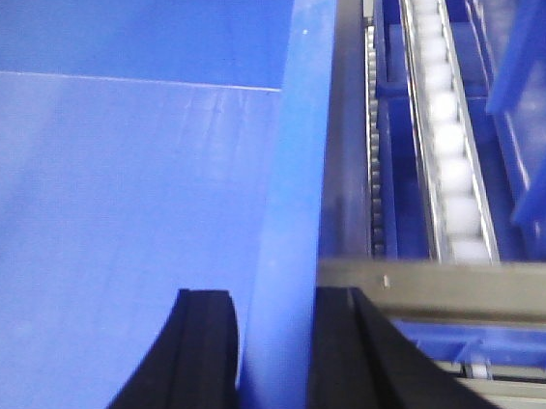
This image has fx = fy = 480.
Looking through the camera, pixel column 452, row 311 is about 0.314 m away.
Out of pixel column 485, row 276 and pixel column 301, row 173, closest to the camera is pixel column 301, row 173.
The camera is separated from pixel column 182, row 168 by 0.326 m.
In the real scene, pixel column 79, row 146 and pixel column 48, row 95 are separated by 0.068 m, point to point.
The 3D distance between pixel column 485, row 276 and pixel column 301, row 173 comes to 0.231 m.
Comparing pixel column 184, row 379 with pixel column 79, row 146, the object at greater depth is pixel column 79, row 146.
